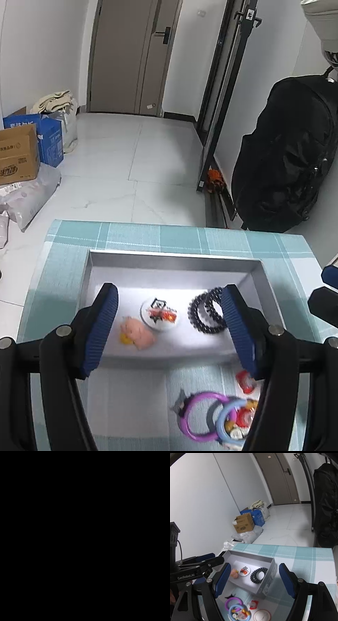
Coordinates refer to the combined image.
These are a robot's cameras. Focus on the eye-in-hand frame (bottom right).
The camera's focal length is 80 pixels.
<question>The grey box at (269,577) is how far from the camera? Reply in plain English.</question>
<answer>Somewhere near 6.6in.</answer>
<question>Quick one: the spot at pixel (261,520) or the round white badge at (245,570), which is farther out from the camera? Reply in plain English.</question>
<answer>It would be the spot at pixel (261,520).</answer>
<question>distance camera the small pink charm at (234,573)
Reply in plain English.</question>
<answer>Looks like 9.4in.</answer>
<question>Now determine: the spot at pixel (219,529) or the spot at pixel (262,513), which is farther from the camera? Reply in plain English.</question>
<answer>I'd go with the spot at pixel (262,513).</answer>
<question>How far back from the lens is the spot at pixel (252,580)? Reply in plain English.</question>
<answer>It's 8.1in away.</answer>
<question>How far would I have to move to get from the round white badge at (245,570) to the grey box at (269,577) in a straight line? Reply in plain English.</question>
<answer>Around 4.1in, point to point.</answer>
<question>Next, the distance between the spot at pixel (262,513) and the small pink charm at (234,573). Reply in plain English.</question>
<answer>approx 52.2in</answer>
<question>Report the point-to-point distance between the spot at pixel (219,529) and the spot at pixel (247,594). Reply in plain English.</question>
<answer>My estimate is 40.3in.</answer>
